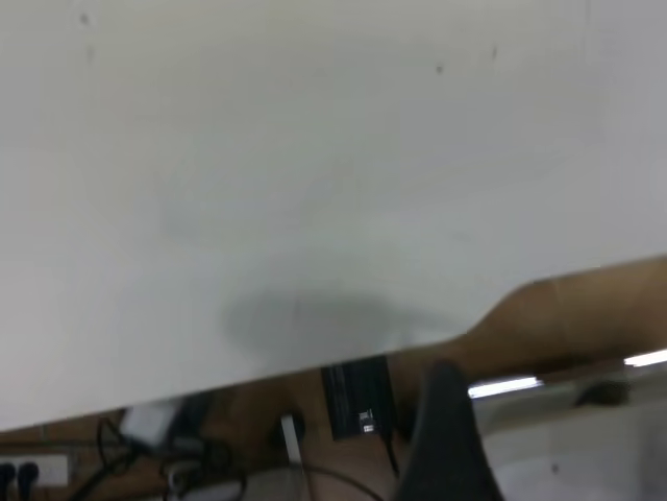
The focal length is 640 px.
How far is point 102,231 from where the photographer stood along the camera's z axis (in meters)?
0.383

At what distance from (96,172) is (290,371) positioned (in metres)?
0.166

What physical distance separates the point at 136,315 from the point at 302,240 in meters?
0.109

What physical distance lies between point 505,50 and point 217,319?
0.779 feet

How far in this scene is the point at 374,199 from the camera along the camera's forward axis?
38.5 centimetres

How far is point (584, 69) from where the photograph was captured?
15.27 inches

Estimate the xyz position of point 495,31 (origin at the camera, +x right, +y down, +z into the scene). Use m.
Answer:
(0.093, -0.136, 0.388)

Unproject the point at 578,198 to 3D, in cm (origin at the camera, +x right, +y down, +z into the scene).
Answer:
(14.3, -3.6, 38.6)

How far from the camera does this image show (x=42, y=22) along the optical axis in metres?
0.385

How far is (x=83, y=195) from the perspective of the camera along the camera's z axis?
38.4 centimetres

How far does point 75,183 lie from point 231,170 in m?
0.093

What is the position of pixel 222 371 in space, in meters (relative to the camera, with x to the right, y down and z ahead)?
(-0.070, 0.067, 0.382)

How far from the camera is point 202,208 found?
1.260 ft

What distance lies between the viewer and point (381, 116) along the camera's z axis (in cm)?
38.6

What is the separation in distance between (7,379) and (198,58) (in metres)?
0.221

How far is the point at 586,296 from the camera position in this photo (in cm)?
103.4

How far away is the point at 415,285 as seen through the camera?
15.11 inches

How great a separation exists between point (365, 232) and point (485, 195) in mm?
75
